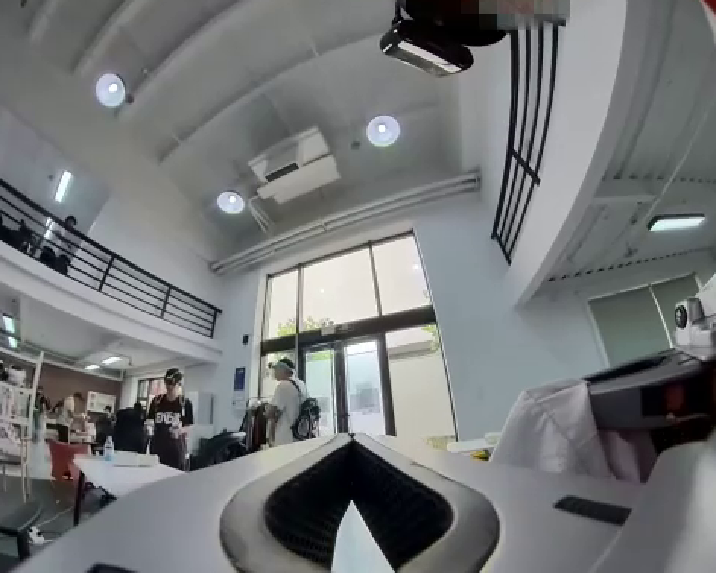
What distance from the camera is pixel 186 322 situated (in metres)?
4.251

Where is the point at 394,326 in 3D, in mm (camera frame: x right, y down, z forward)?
(639, 681, 3918)

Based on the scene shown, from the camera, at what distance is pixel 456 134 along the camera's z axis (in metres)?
3.706

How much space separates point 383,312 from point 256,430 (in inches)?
122.92

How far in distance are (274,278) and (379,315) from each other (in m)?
2.892

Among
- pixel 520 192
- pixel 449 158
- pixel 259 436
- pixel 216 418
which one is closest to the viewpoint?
pixel 520 192

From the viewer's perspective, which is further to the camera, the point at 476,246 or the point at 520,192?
the point at 476,246

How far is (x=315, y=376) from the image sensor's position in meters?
3.992

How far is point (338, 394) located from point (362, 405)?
481mm

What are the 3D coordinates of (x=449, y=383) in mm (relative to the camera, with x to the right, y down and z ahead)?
(1398, 1439, 3142)

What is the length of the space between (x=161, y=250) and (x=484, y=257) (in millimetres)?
6412

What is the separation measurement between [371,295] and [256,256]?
2.946 m

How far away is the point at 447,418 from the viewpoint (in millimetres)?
3028

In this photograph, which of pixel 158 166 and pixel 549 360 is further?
pixel 158 166

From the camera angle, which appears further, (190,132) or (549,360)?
(190,132)

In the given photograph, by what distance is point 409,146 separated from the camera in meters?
4.560

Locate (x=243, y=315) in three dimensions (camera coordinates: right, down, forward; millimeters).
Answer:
(-2601, 614, 4853)

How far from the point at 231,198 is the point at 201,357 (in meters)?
3.397

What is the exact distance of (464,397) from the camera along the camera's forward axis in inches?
115.05

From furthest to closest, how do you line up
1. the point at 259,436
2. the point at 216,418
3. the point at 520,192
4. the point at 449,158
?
the point at 449,158 → the point at 216,418 → the point at 259,436 → the point at 520,192

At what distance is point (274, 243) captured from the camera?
5.060m

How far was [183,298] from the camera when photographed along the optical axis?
169.70 inches

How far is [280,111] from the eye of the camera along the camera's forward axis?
12.656ft
